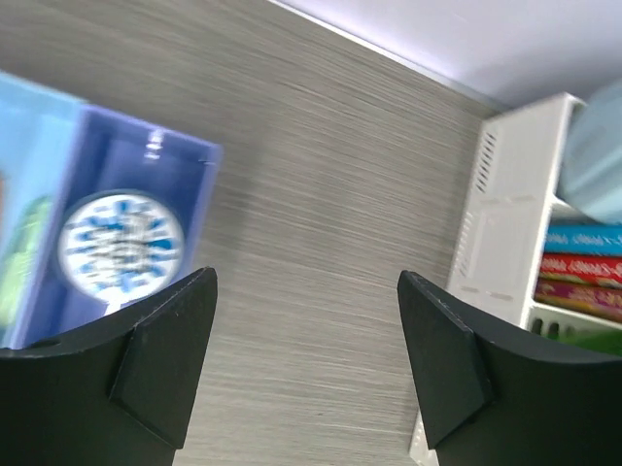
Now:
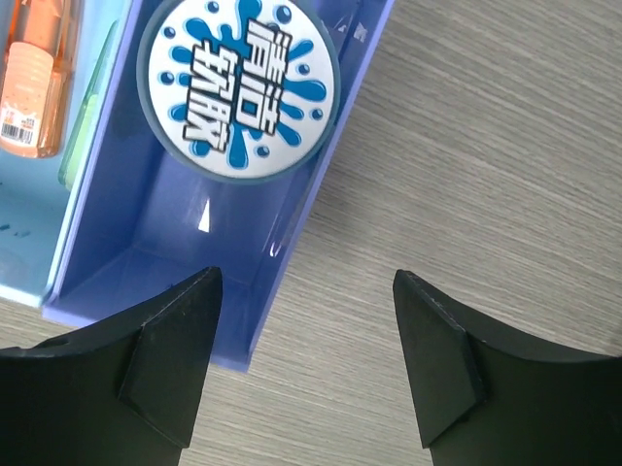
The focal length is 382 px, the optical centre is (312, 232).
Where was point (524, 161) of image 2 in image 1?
[325, 260]
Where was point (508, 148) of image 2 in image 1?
[313, 253]
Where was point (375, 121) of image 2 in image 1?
[221, 250]
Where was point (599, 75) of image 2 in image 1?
[358, 202]
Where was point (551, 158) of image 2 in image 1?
[342, 255]
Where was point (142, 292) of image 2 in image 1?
hidden
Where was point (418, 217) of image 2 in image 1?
[262, 309]
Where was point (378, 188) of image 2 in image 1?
[231, 294]
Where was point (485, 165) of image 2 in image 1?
[300, 266]
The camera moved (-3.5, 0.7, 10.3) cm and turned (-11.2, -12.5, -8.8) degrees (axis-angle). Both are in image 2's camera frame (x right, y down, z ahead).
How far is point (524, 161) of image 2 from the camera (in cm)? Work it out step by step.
Same point in image 1: (325, 260)
Lens distortion: small
With the camera's turn undone = (325, 260) rotated by (11.2, 12.5, 8.8) degrees = (412, 193)
Parallax in x = 412 - 524 = -112 px
Pixels from centre = 412 - 312 = 100 px
Depth = (focal length * move right - pixels from centre * move ahead) / parallax = (382 * (-3.5) - 100 * 10.3) / (-112) = (-1337 - 1030) / (-112) = -2367 / (-112) = 21.1 cm
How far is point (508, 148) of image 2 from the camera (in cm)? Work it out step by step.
Same point in image 1: (313, 253)
Lens distortion: small
With the camera's turn undone = (313, 253) rotated by (11.2, 12.5, 8.8) degrees = (401, 184)
Parallax in x = 401 - 508 = -107 px
Pixels from centre = 401 - 312 = 89 px
Depth = (focal length * move right - pixels from centre * move ahead) / parallax = (382 * (-3.5) - 89 * 10.3) / (-107) = (-1337 - 916.7) / (-107) = -2253.7 / (-107) = 21.1 cm
